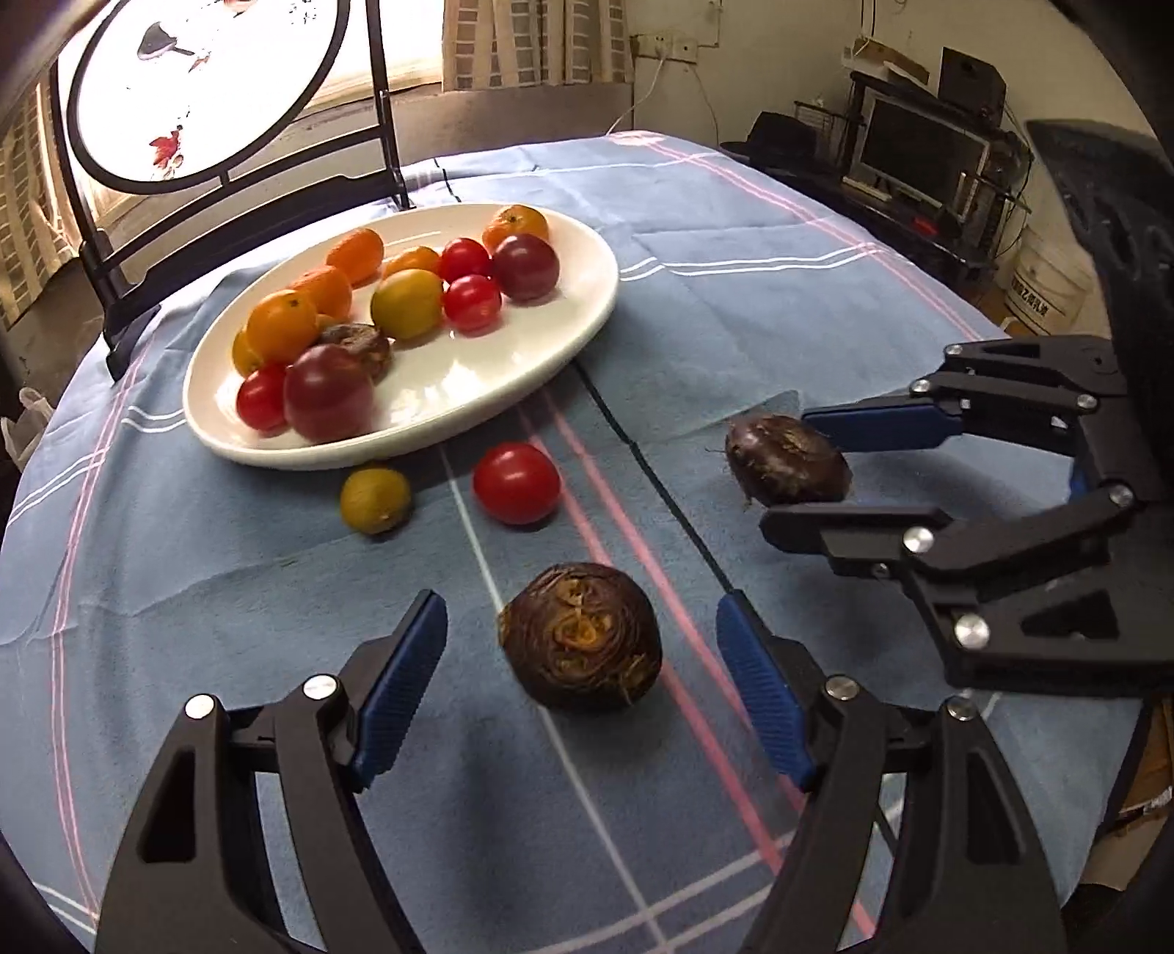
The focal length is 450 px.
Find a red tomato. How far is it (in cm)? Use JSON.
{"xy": [515, 478], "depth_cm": 14.7}
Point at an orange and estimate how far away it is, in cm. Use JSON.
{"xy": [283, 323], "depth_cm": 16.3}
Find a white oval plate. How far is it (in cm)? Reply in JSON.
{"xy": [450, 382], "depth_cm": 19.9}
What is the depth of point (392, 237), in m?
0.283
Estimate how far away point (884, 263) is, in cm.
30.0
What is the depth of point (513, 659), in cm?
11.4
